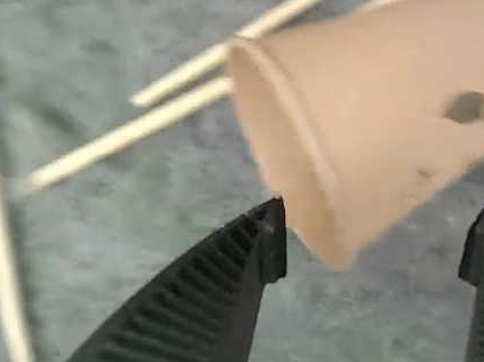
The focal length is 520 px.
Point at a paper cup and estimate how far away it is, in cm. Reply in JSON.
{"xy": [396, 102], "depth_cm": 13.0}
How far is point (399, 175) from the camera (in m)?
0.132
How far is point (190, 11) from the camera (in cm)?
18.4
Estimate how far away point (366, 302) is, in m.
0.198
